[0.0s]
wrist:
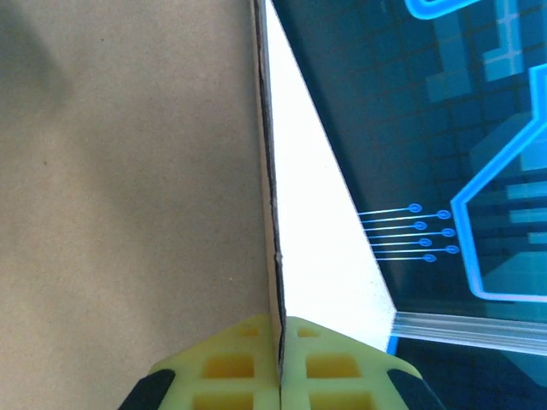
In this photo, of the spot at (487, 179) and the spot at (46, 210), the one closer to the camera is the spot at (46, 210).
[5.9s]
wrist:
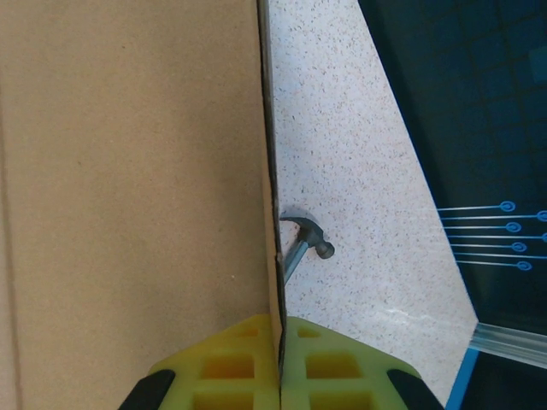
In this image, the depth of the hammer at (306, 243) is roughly 312mm.
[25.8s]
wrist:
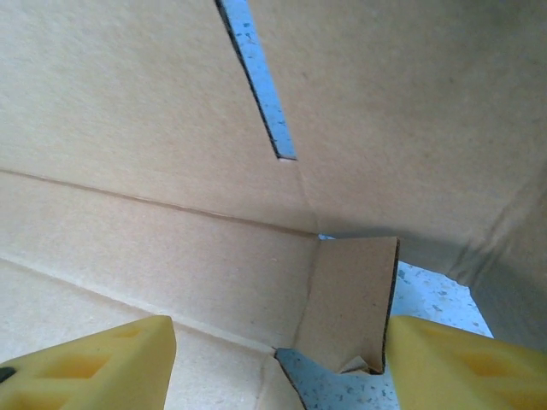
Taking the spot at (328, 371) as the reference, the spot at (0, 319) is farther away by 47mm.
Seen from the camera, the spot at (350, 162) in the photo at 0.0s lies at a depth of 529mm.
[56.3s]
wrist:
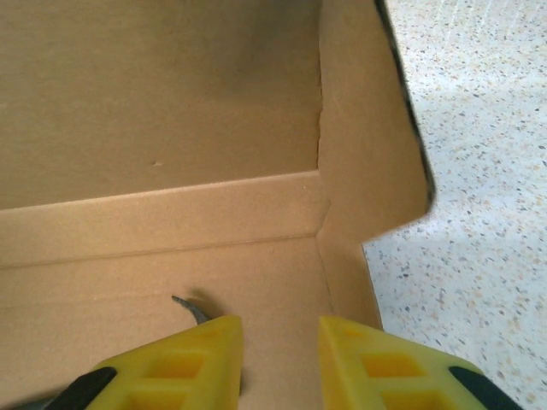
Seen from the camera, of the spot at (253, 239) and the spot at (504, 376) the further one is the spot at (253, 239).
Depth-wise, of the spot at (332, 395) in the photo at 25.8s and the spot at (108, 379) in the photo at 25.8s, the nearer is the spot at (108, 379) in the photo at 25.8s.
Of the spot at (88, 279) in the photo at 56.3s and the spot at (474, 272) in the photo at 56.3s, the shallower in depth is the spot at (474, 272) in the photo at 56.3s.
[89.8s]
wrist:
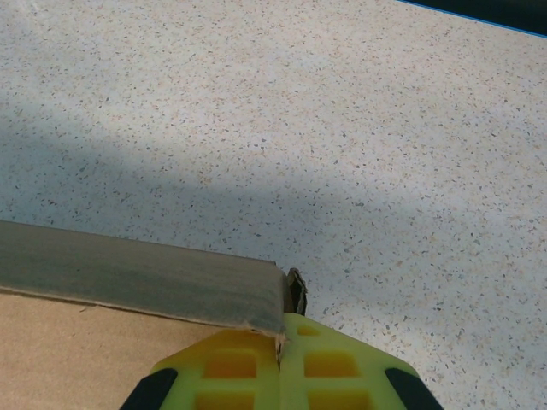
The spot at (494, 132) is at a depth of 324mm.
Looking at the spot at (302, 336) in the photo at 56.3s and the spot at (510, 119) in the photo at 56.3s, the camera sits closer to the spot at (302, 336) in the photo at 56.3s.
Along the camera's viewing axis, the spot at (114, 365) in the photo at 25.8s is 65mm out.
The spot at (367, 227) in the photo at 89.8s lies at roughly 284mm from the camera.
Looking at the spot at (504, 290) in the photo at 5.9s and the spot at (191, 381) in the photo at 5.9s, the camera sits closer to the spot at (191, 381) in the photo at 5.9s.
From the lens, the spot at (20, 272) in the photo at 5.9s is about 185mm away.
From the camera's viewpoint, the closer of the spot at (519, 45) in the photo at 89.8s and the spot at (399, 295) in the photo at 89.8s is the spot at (399, 295) in the photo at 89.8s.
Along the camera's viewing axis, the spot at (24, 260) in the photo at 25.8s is 208mm out.
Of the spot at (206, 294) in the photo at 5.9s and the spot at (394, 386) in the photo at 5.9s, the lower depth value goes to the spot at (394, 386) in the photo at 5.9s.
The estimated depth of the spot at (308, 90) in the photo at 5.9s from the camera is 339mm.
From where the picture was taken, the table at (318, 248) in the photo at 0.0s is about 442mm away.
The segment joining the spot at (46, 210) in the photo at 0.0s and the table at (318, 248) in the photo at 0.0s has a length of 317mm.
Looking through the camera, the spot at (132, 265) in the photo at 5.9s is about 155mm away.
